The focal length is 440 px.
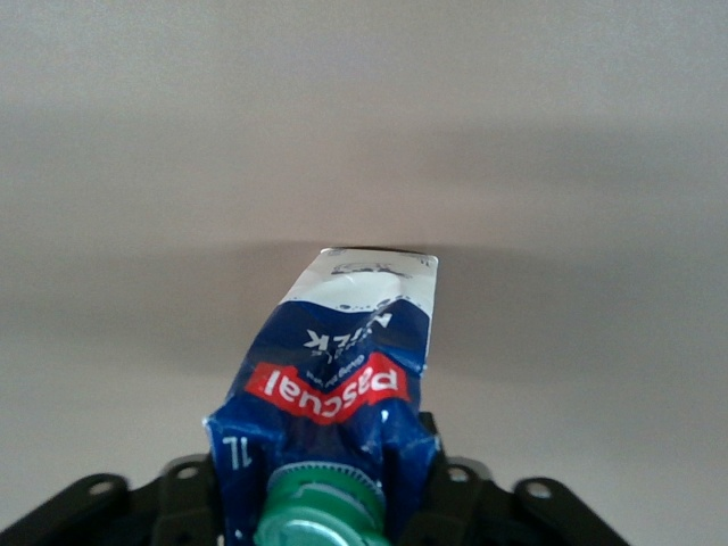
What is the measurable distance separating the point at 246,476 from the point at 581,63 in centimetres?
25.1

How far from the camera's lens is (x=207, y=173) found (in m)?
0.26

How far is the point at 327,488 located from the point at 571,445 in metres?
0.31

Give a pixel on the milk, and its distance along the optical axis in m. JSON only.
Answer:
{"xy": [340, 352], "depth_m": 0.135}

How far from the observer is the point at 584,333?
0.30m

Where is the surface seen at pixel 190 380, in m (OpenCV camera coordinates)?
(-0.130, 0.078, 0.323)

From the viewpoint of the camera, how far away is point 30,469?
14.28 inches

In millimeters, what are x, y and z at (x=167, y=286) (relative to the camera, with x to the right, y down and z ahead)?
(-132, 8, 290)

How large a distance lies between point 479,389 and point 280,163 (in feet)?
0.69

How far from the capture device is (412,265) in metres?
0.24

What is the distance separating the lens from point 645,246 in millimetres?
276

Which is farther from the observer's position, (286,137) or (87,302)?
(87,302)

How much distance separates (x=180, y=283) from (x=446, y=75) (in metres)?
0.21

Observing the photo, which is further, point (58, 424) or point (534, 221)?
point (58, 424)

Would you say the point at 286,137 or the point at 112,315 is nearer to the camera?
the point at 286,137

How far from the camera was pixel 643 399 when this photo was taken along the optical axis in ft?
1.07

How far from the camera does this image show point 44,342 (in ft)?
1.02

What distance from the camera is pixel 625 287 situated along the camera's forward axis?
0.944 ft
